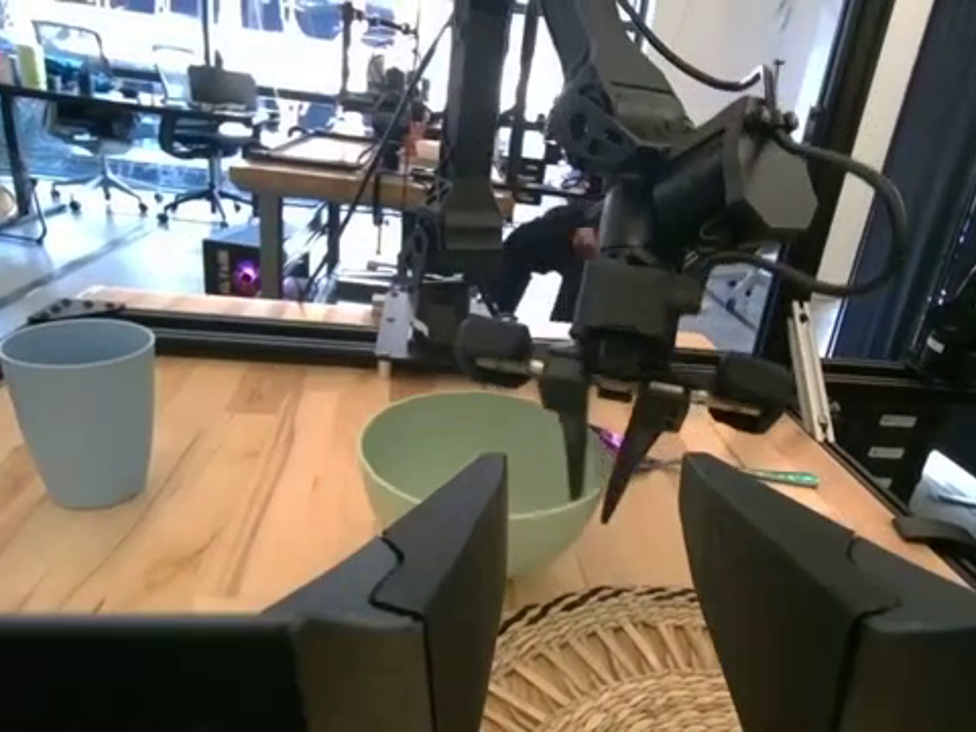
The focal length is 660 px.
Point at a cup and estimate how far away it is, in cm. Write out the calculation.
Location: (94, 415)
Opposite edges: (75, 320), (75, 507)
Size in pixels = 507 - 320 = 187 px
True size ≈ 11.9 cm
Distance from the camera = focal length * true size / size in pixels = 660 * 11.9 / 187 = 42.0 cm
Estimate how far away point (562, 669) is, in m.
0.345
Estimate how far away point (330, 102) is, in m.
3.857
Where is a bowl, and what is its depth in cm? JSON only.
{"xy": [434, 430], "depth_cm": 47.5}
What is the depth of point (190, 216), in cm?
433.9
